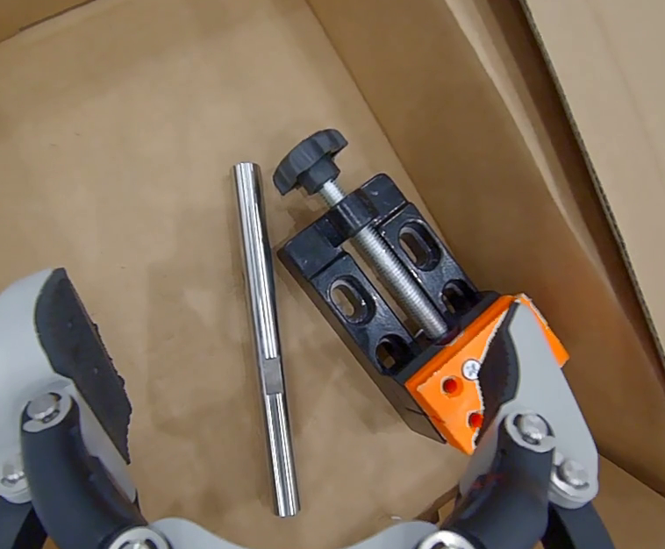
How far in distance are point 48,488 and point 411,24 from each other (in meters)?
0.18

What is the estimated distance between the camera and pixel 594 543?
77mm

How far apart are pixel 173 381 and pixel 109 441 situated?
92mm

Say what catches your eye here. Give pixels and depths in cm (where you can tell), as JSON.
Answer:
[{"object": "thin steel rod", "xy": [264, 329], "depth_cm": 17.5}, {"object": "small black vise", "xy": [386, 288]}]

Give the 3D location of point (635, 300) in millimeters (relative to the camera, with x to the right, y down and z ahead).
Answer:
(103, 9, 151)

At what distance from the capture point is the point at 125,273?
0.17 m

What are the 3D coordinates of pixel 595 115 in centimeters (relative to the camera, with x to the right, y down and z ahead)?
(8.9, -5.4, 15.1)

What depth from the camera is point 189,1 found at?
0.19 m

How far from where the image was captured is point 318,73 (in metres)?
0.21

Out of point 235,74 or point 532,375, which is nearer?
point 532,375

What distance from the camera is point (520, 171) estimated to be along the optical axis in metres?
0.16

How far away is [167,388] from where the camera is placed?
170mm

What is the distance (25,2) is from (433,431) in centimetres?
24.2

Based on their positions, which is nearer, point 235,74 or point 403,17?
point 403,17

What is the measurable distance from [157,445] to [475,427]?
0.13 m

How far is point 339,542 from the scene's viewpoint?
0.605ft

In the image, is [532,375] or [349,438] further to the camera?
[349,438]

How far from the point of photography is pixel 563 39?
151 millimetres
